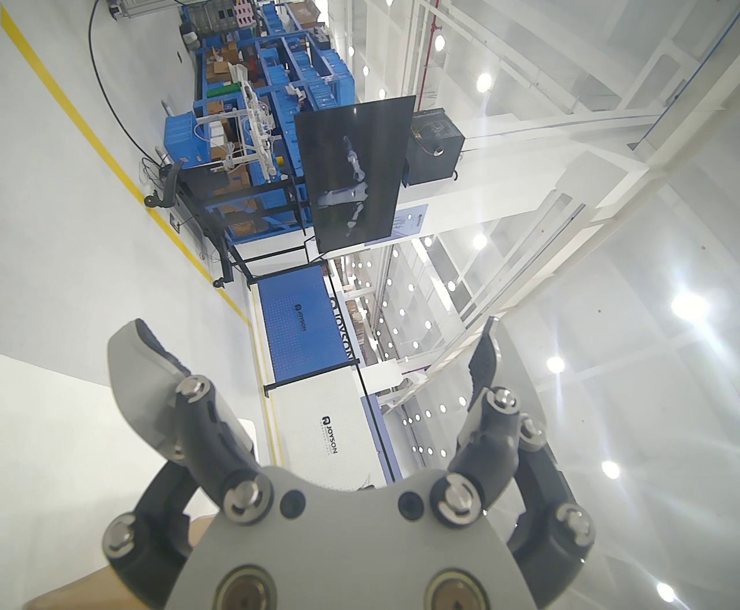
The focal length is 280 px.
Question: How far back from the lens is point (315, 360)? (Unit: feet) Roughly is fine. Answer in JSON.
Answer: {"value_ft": 11}

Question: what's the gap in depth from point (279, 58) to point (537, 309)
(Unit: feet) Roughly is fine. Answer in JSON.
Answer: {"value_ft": 3}

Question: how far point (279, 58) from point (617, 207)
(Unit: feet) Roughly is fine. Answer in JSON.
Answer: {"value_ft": 17}

